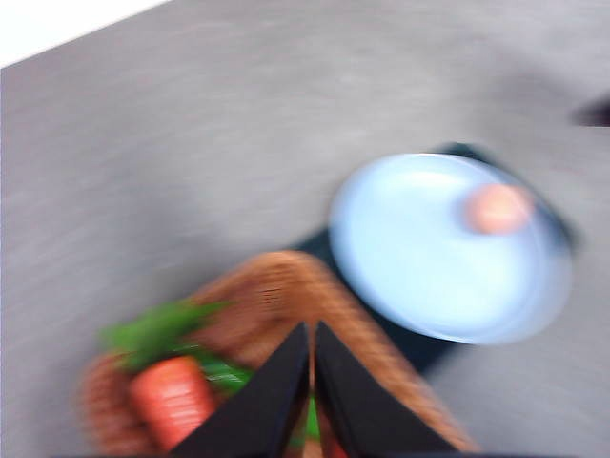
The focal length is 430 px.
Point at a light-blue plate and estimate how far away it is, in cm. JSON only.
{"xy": [450, 281], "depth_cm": 42.4}
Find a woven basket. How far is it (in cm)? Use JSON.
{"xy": [282, 288], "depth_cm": 37.5}
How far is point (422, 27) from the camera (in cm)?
63.1
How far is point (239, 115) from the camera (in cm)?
53.0
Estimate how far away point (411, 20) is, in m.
0.638
